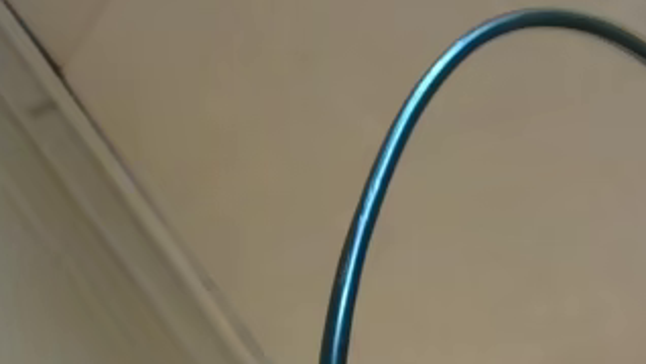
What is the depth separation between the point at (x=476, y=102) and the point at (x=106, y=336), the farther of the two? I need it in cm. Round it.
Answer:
19 centimeters
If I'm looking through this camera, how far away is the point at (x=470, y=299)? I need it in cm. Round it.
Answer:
36 centimeters
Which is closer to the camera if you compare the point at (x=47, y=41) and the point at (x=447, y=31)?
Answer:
the point at (x=447, y=31)
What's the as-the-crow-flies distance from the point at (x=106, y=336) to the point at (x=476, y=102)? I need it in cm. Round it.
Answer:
34 centimeters
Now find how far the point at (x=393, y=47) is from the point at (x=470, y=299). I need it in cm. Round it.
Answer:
14 centimeters
